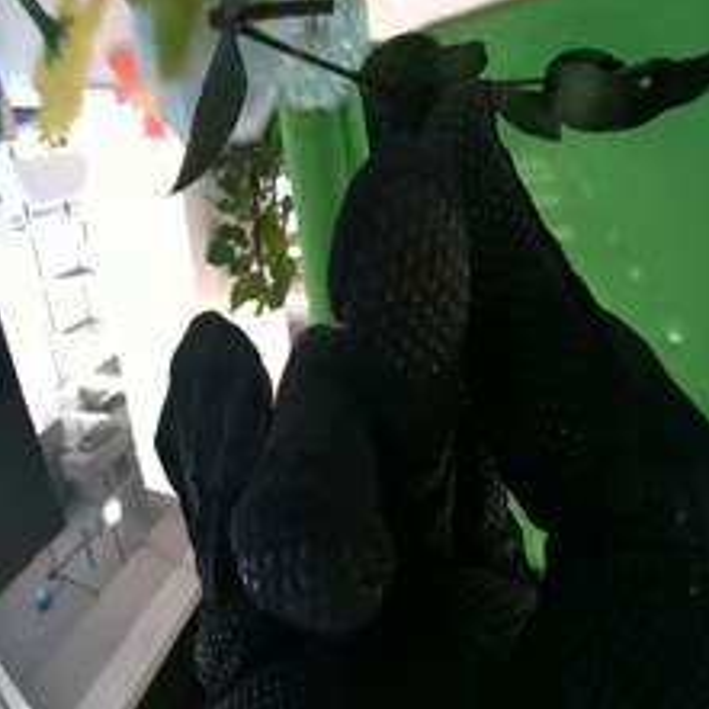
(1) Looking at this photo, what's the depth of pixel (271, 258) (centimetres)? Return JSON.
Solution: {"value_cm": 288}
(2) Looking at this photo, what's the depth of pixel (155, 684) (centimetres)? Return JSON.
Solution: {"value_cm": 242}
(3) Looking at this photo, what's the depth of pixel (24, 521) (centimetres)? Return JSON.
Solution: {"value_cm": 75}
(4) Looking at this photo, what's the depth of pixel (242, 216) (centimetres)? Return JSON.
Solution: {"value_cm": 280}
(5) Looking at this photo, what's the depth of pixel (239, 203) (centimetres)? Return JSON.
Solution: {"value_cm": 277}
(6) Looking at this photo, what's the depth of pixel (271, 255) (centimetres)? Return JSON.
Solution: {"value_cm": 288}
